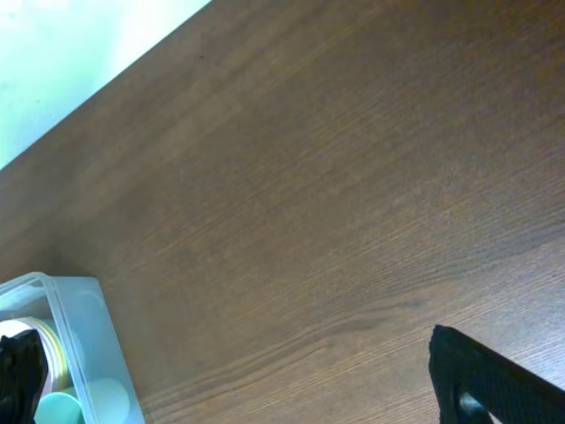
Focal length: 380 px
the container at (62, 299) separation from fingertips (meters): 0.356
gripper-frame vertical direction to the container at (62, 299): down
